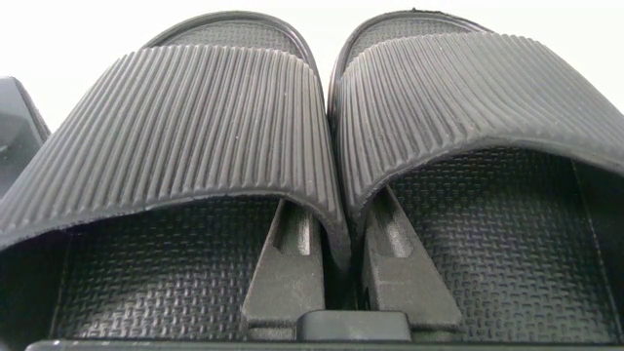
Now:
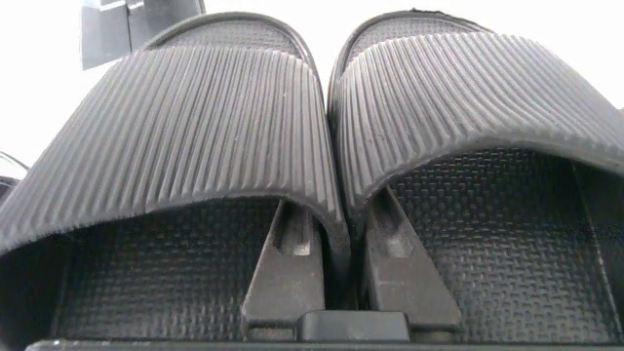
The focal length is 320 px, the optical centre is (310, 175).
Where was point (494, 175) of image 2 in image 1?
moved
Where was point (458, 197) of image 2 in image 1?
moved
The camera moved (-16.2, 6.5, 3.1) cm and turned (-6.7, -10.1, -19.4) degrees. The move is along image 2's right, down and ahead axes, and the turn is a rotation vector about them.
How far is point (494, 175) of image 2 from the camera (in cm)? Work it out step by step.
Same point in image 1: it moved, so can't triangulate
Depth by eye ≈ 11.6 cm
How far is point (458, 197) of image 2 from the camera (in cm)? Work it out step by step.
Same point in image 1: it moved, so can't triangulate
Depth by eye ≈ 11.3 cm
